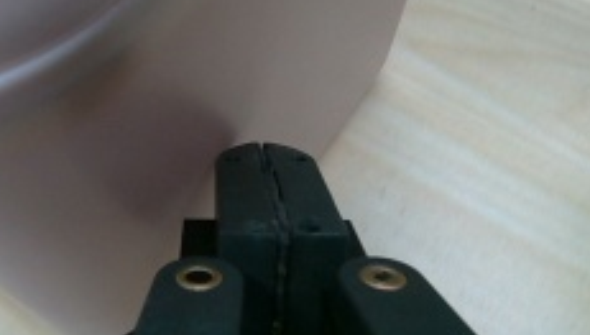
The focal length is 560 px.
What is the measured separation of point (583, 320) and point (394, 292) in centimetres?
12.4

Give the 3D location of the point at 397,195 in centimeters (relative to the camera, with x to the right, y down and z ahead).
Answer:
(3.2, 0.9, 18.7)

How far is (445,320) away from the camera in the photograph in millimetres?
67

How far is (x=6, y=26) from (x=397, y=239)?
0.145 meters

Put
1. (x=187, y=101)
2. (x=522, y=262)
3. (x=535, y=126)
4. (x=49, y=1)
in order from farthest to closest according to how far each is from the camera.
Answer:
(x=535, y=126) → (x=522, y=262) → (x=187, y=101) → (x=49, y=1)

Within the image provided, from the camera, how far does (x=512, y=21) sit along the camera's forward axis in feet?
0.759

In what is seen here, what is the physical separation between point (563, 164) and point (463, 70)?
0.047m

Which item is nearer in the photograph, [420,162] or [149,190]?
[149,190]

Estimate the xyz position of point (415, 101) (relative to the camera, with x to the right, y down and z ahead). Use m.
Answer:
(0.042, -0.024, 0.207)

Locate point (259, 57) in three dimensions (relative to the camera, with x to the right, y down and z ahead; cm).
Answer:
(-0.6, -1.8, 9.0)

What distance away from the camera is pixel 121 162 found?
74 millimetres

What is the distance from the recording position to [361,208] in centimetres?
18.4

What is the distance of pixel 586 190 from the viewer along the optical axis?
19.4cm

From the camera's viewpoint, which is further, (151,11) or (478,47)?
(478,47)

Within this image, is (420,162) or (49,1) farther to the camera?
(420,162)

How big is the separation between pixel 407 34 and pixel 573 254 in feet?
0.319

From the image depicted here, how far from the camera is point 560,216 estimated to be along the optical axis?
0.617 ft

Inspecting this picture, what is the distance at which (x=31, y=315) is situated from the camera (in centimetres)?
15.5

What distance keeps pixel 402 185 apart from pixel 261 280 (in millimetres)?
117

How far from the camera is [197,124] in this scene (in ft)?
0.279

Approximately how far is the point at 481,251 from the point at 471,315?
21 millimetres

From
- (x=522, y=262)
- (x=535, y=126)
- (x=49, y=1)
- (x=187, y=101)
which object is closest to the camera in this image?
(x=49, y=1)

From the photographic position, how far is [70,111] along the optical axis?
0.061 meters
